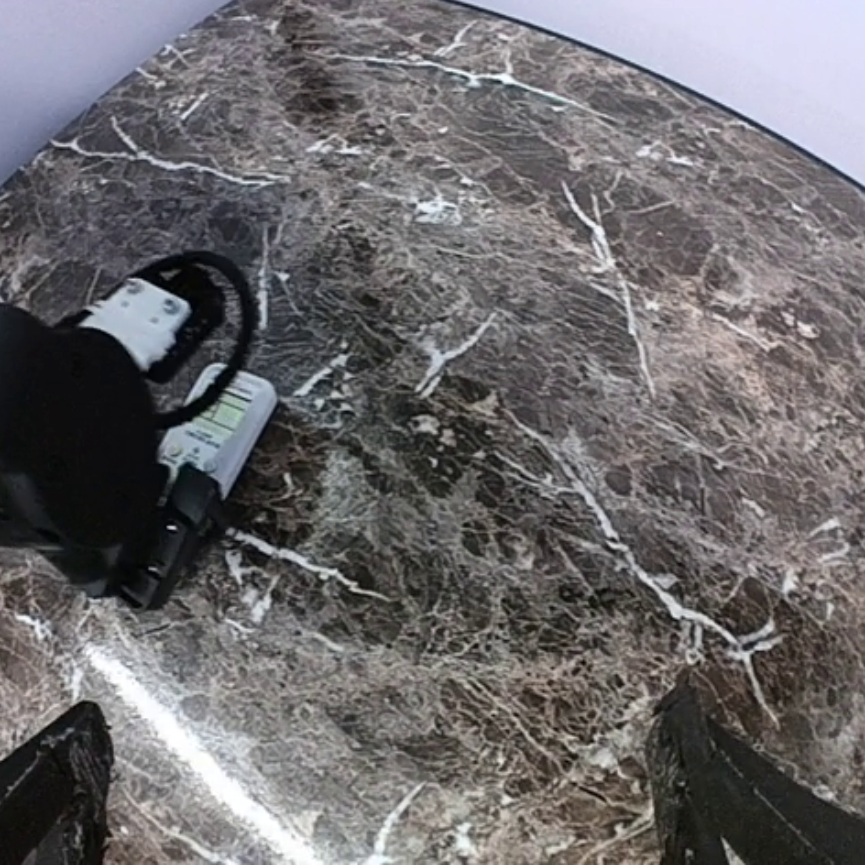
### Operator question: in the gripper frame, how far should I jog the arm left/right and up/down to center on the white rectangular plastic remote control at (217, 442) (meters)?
Left 0.089 meters and down 0.066 meters

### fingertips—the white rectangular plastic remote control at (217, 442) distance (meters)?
Roughly 0.264 meters

